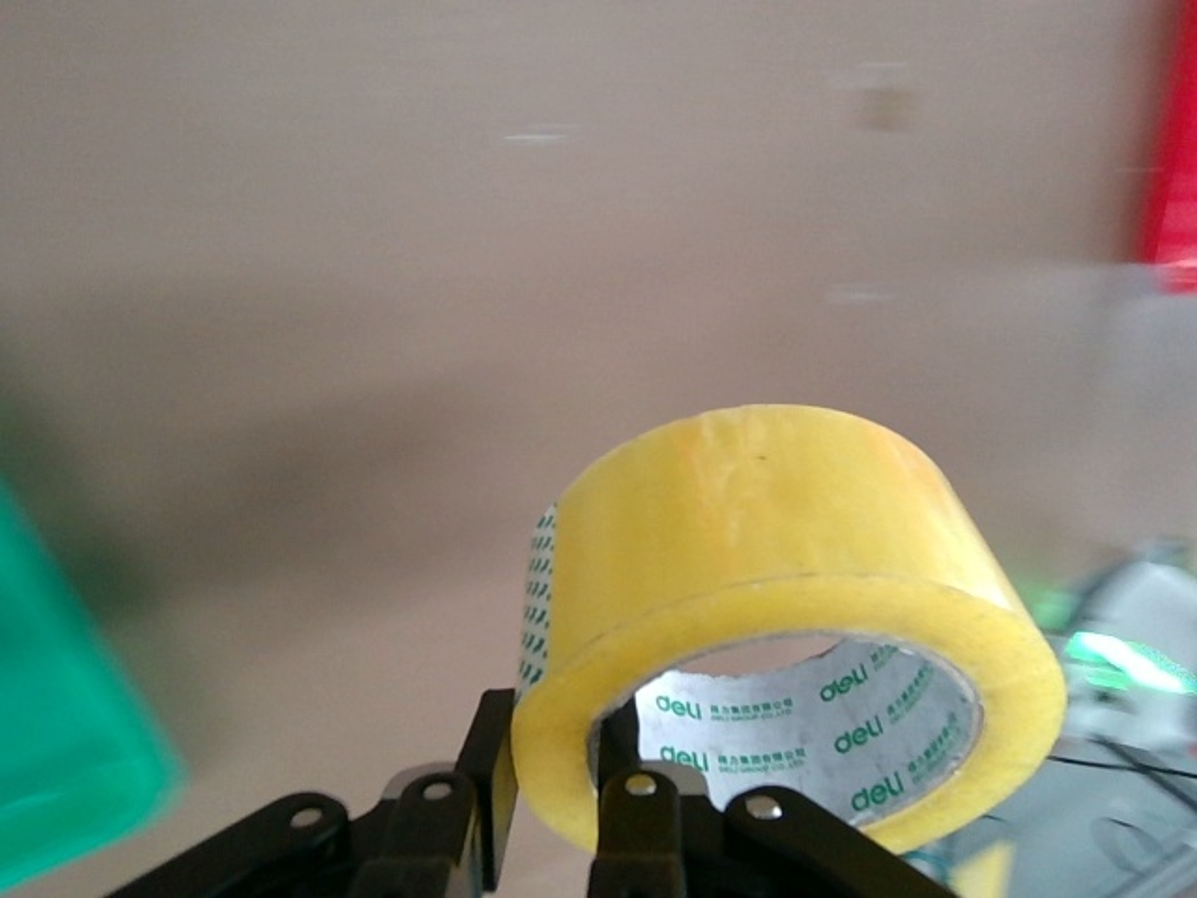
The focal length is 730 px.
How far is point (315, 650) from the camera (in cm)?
43.1
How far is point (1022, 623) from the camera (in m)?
0.126
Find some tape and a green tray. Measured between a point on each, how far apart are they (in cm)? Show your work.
Tape: pixel (782, 550), depth ~ 12.2 cm
Green tray: pixel (88, 767), depth ~ 39.1 cm
Difference across the image ~ 34.6 cm
Depth difference = 39.1 - 12.2 = 26.9 cm
Straight-line distance = sqrt(difference across the image**2 + depth difference**2) = sqrt(34.6**2 + 26.9**2) = 43.8 cm
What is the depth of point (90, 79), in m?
0.296
